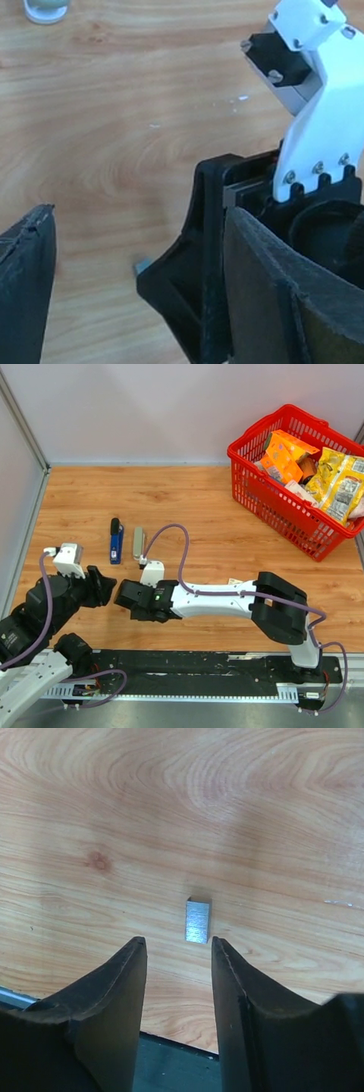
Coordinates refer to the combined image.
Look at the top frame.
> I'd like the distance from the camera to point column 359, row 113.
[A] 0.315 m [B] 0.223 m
[B] 0.223 m
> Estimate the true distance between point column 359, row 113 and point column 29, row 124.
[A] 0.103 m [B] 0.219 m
[B] 0.219 m
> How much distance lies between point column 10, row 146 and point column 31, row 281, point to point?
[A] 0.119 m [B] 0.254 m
[B] 0.254 m
